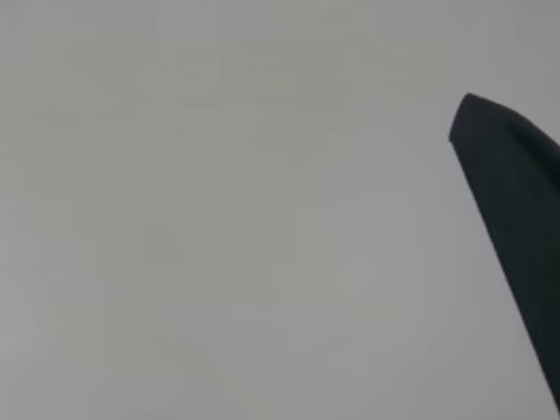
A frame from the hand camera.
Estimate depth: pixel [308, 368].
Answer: I'd say 249 millimetres.
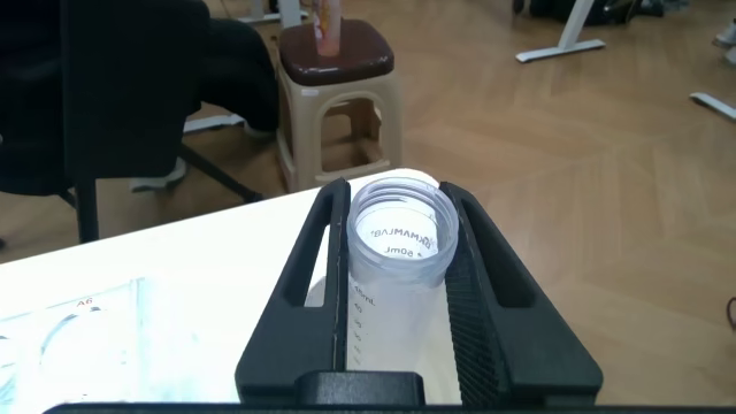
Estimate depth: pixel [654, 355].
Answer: I'd say 945 millimetres.
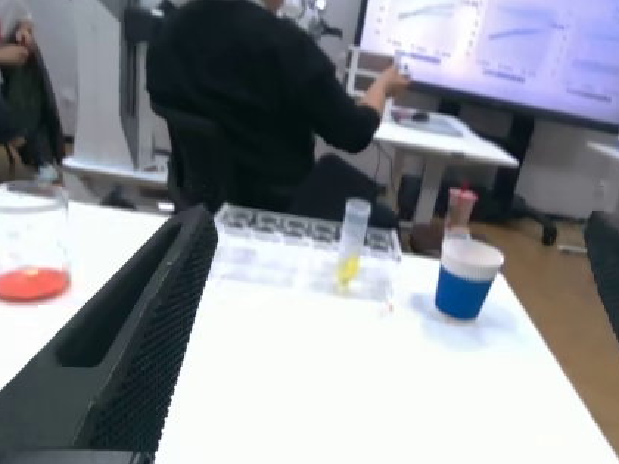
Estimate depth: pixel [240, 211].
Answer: I'd say 659 millimetres.
